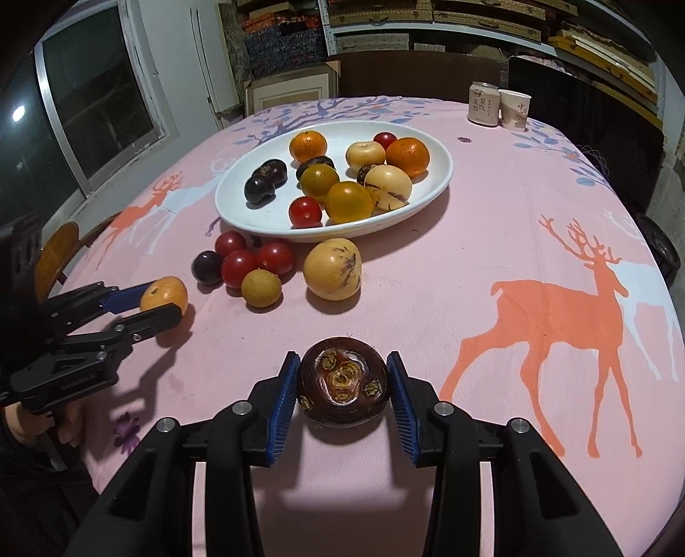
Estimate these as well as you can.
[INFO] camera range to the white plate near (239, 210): 25 cm.
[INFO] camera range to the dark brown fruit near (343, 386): 10 cm.
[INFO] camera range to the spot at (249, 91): 123 cm.
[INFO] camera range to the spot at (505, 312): 16 cm.
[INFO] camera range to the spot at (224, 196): 25 cm.
